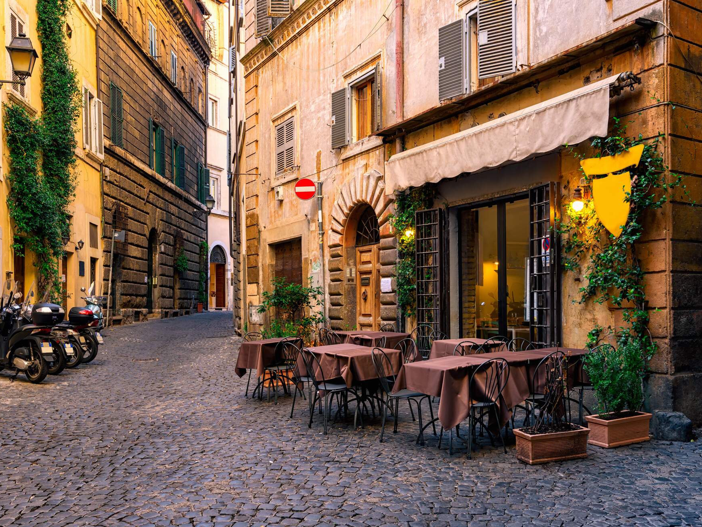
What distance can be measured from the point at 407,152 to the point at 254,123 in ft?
24.7

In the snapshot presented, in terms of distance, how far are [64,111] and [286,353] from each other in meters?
10.4

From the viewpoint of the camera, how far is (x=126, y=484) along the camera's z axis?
4.77 meters

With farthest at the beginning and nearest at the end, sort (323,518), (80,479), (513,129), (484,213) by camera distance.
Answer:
(484,213), (513,129), (80,479), (323,518)

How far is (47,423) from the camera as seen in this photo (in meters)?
6.93

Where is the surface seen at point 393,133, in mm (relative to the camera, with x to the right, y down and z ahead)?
(692, -2132, 10760)

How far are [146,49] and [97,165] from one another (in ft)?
21.8

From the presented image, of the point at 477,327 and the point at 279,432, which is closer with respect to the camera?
the point at 279,432

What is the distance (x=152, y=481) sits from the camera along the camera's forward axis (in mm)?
4835

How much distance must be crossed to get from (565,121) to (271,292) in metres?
9.68

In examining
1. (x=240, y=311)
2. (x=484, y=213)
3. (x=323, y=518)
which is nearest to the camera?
(x=323, y=518)

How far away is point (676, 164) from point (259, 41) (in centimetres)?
1165

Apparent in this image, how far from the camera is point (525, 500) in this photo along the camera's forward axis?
14.3ft

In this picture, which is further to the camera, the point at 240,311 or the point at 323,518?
the point at 240,311

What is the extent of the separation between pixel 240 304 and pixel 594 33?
13297mm

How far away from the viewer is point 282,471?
5.05 metres

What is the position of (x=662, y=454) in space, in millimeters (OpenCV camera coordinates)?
(2615, 1605, 5509)

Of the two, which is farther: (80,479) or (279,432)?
(279,432)

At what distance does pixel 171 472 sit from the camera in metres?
5.05

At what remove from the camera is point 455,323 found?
9.91 meters

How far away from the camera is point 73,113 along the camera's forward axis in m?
15.9

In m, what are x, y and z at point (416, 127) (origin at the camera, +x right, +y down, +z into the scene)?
(1.02, -2.14, 10.28)

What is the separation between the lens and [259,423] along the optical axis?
22.6 feet
